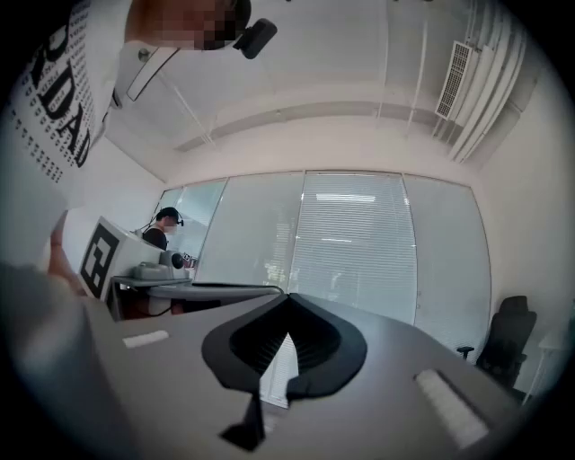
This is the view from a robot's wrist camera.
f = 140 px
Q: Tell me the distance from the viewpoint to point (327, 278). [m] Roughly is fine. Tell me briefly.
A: Looks like 1.2 metres.
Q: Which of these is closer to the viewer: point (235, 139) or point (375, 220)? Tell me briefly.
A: Should be point (375, 220).
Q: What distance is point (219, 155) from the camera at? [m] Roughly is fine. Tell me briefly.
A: Looks like 2.4 metres.
